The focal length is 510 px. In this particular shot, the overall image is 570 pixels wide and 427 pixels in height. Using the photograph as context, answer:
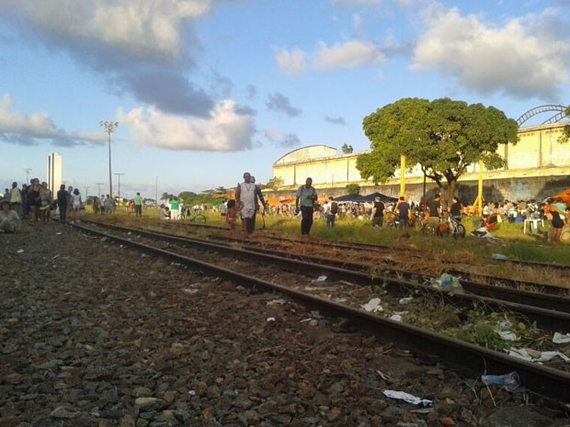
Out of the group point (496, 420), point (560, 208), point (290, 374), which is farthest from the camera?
point (560, 208)

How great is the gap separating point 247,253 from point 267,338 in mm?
6024

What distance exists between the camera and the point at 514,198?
126 ft

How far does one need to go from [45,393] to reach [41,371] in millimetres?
480

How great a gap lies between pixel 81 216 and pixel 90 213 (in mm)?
7205

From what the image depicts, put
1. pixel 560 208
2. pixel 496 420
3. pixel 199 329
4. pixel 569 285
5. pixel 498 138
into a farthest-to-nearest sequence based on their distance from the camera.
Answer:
1. pixel 498 138
2. pixel 560 208
3. pixel 569 285
4. pixel 199 329
5. pixel 496 420

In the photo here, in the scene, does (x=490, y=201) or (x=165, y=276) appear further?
(x=490, y=201)

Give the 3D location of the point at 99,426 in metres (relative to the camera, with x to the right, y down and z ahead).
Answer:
(-1.02, 1.17, 2.81)

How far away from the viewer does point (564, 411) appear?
2.99 meters

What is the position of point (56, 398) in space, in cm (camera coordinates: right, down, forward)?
(-144, 117, 321)

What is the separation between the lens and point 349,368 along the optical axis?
3.87 meters

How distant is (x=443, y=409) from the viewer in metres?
3.13

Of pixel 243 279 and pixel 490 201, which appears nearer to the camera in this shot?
pixel 243 279

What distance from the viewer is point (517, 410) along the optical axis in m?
3.06

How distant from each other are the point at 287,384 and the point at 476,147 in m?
33.6

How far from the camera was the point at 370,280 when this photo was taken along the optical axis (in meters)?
7.41

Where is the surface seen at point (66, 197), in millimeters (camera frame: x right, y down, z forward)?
(-10524, -753, 24625)

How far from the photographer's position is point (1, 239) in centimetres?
1464

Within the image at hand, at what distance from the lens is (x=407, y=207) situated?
66.0 ft

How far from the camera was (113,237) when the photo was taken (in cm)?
1532

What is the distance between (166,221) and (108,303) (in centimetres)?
2222

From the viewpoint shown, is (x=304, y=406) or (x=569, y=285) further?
(x=569, y=285)

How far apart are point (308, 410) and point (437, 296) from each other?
3559 millimetres
